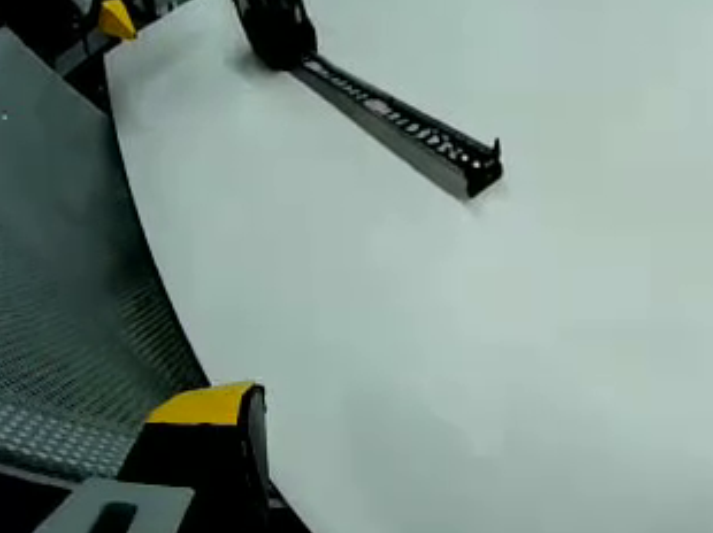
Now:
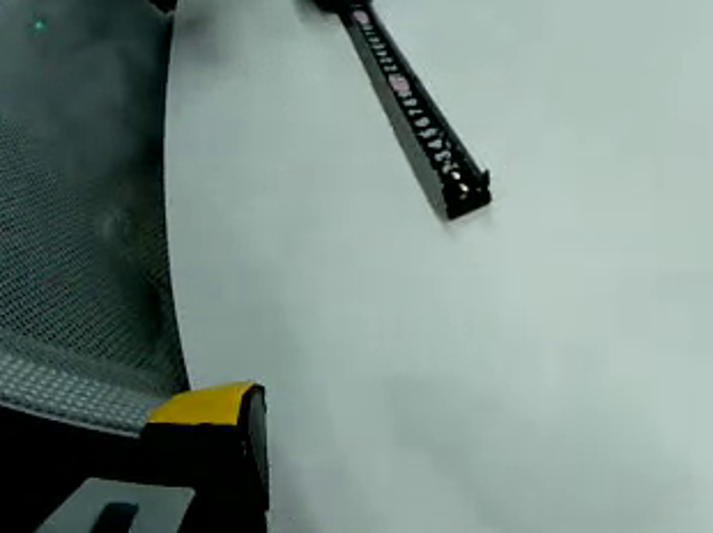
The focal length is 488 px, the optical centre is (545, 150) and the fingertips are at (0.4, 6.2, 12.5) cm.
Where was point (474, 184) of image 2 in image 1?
[485, 159]
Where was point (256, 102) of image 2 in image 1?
[228, 153]
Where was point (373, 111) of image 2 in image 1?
[352, 134]
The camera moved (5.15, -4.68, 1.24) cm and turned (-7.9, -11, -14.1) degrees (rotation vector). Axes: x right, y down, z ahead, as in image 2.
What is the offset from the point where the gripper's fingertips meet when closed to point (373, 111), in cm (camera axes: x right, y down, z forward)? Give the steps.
Match in image 1: (352, 134)
Lens distortion: small
Corrected for the turn = (352, 134) rotated by (7.9, 11, 14.1) degrees = (468, 35)
Disparity in x = 468 - 373 = 95 px
Pixels from centre = 468 - 545 = -77 px
Depth = (focal length * move right - pixels from centre * move ahead) / disparity = (488 * 5.15 - (-77) * 1.24) / 95 = (2513.2 - (-95.48)) / 95 = 2608.68 / 95 = 27.5 cm
Right of the camera ≈ -10.1 cm
Down from the camera ≈ -2.3 cm
From the fingertips = (right, down, depth) - fingertips = (-10.1, -2.3, 27.5) - (0.4, 6.2, 12.5) = (-10.5, -8.5, 15.0) cm
Between the fingers? no
